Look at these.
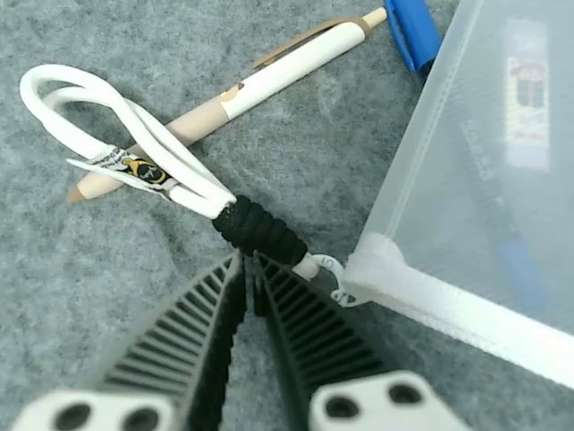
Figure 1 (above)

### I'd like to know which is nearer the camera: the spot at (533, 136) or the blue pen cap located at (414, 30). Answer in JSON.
{"value": "spot at (533, 136)"}

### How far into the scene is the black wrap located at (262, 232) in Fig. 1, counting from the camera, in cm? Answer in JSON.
{"value_cm": 15.0}

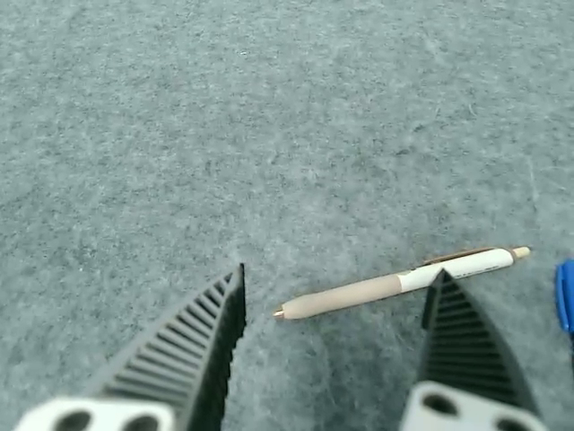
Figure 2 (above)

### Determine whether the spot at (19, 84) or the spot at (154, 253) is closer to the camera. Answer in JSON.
{"value": "spot at (154, 253)"}

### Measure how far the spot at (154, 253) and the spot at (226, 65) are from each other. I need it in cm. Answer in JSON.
{"value_cm": 19.6}

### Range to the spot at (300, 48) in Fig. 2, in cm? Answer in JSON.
{"value_cm": 38.3}

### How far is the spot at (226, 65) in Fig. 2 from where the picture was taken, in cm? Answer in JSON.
{"value_cm": 36.7}

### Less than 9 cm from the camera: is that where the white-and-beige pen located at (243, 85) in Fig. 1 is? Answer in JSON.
{"value": false}

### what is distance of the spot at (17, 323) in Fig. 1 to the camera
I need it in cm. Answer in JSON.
{"value_cm": 17.1}

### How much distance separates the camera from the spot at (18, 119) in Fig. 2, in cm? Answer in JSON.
{"value_cm": 32.8}

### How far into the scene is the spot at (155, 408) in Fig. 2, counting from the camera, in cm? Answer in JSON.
{"value_cm": 7.3}

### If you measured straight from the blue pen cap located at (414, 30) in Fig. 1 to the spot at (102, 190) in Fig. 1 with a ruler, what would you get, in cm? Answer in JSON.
{"value_cm": 15.9}

